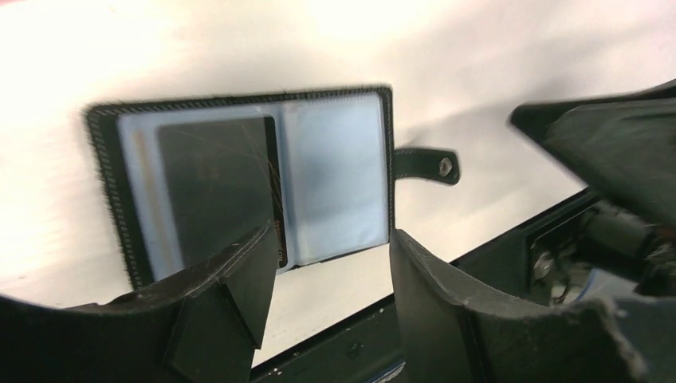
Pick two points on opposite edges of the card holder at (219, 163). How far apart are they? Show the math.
True span ≈ 20.3 cm
Edge pixels: (107, 198), (457, 159)
Span in pixels = √((457 - 107)² + (198 - 159)²) = 352 px
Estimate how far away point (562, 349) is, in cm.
3.7
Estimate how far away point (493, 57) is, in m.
0.254
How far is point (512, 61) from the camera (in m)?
0.266
